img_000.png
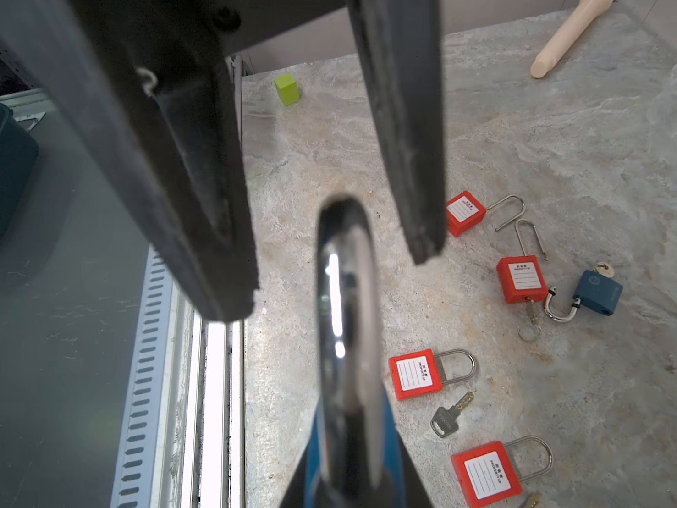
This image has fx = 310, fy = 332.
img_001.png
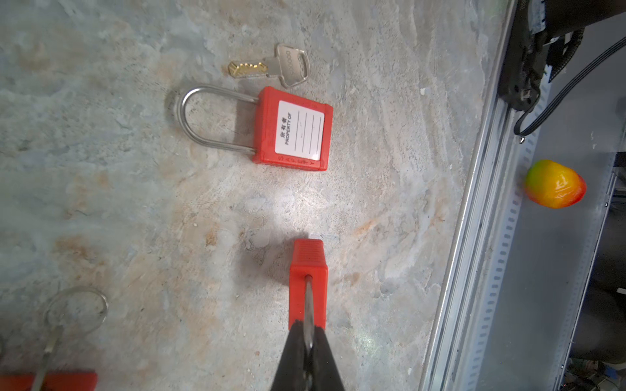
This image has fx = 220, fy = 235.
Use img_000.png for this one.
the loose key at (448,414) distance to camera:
29.6 centimetres.
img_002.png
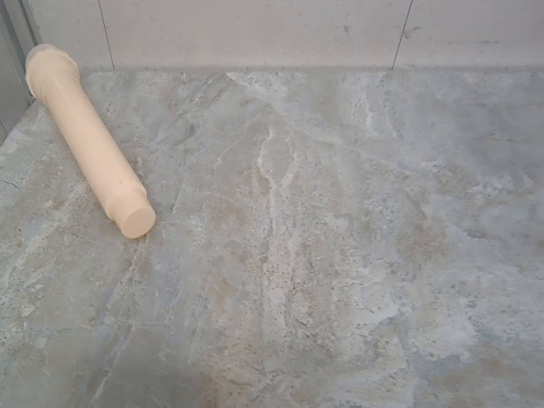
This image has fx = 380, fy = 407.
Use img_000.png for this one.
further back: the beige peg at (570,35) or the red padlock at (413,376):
The beige peg.
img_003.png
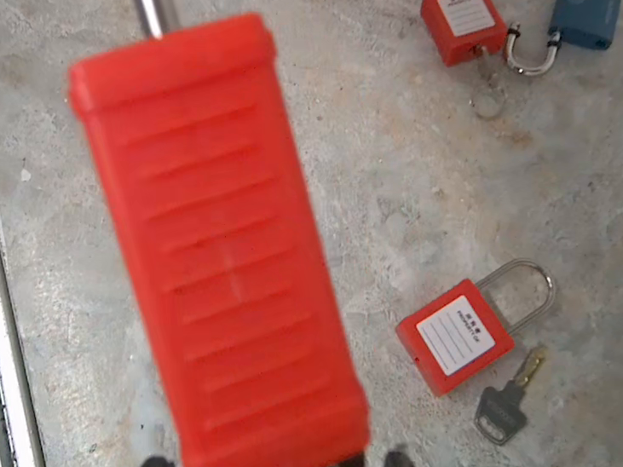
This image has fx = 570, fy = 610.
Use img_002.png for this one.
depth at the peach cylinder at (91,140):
26.8 centimetres.
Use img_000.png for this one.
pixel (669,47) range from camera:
51.4 centimetres.
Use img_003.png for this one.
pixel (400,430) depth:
31.7 centimetres.
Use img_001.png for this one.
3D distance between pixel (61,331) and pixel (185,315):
5.5 centimetres.
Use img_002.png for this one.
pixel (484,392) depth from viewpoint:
20.1 centimetres.
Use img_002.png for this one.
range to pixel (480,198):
29.2 centimetres.
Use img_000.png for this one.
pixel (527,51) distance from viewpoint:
54.9 centimetres.
